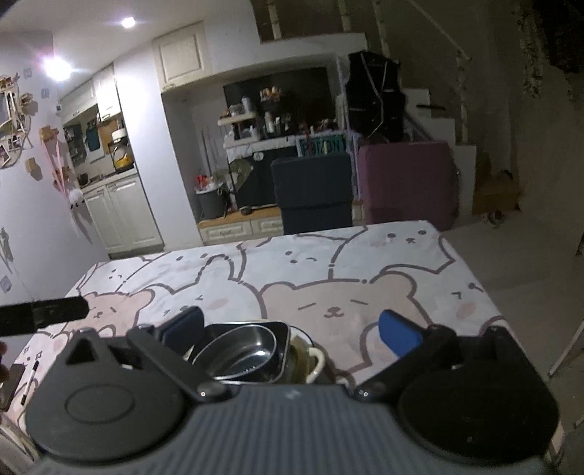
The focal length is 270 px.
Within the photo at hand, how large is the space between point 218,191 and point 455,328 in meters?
2.307

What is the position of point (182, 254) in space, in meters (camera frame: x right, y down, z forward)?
(-0.349, 0.021, 0.813)

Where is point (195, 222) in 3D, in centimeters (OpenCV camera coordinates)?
(-91.4, -24.1, 244.6)

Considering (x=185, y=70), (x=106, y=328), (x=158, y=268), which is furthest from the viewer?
(x=185, y=70)

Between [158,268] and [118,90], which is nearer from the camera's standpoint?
[158,268]

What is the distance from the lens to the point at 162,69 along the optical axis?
5.566 ft

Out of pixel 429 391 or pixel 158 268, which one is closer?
pixel 429 391

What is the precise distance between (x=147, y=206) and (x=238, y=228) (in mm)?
973

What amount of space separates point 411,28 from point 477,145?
1327mm

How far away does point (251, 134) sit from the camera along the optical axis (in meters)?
2.160

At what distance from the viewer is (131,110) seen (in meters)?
1.871

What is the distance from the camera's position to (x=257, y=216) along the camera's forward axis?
94.75 inches

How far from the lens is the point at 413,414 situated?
0.045 meters

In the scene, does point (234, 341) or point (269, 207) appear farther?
point (269, 207)

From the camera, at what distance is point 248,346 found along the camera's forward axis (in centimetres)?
37.3

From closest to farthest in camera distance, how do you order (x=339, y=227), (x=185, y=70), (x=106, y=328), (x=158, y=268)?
(x=106, y=328), (x=158, y=268), (x=339, y=227), (x=185, y=70)

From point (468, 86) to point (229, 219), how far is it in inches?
99.38

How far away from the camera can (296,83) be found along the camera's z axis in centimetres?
217.2

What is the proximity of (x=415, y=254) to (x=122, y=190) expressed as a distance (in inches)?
106.01

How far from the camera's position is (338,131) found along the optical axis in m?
2.066

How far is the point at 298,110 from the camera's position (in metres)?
2.166

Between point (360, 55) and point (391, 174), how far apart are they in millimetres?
969

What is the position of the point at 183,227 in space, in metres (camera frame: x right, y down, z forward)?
(-1.056, -0.197, 2.474)
